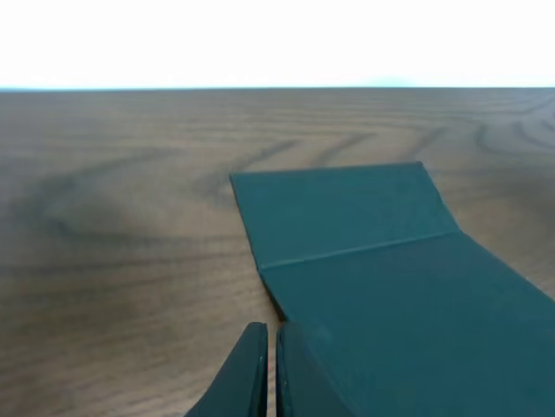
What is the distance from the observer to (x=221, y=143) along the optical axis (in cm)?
30.1

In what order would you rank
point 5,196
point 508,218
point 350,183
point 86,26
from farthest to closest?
point 508,218
point 350,183
point 86,26
point 5,196

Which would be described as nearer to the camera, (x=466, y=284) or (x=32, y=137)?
(x=32, y=137)

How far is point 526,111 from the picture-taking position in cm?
53.7

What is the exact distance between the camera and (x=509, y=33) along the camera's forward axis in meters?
0.485

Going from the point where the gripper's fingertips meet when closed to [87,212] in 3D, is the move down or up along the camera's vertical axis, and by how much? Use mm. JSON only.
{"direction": "up", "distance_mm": 31}

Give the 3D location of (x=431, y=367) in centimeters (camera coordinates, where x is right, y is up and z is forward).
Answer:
(8.5, -8.8, 20.7)

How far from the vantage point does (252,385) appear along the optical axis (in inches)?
2.45

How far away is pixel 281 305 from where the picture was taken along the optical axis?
232 mm

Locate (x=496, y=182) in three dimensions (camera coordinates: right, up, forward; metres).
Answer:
(0.240, 0.028, 0.413)

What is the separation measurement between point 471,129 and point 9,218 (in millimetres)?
469

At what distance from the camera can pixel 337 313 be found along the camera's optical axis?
0.232 m

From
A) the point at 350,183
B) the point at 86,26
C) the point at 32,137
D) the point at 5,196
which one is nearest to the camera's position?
the point at 5,196

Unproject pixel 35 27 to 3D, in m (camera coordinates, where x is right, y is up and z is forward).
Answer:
(-0.170, 0.127, 0.257)

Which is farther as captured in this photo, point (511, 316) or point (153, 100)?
point (153, 100)

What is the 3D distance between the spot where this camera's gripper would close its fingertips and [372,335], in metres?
0.144

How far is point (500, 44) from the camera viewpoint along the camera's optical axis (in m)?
0.496

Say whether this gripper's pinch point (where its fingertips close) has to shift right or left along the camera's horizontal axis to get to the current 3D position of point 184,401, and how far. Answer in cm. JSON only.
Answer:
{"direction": "left", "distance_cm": 4.6}

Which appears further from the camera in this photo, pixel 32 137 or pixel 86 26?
pixel 86 26

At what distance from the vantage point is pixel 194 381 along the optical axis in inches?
8.02

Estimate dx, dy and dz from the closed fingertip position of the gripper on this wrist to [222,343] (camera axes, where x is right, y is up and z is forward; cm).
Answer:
(-2.9, -4.5, 12.5)

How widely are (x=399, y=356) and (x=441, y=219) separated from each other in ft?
0.562

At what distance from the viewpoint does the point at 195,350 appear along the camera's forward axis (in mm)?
213

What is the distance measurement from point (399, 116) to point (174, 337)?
1.076ft

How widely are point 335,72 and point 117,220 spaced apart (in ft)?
0.934

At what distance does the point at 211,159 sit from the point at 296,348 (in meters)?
0.229

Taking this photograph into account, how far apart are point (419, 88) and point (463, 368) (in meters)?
0.351
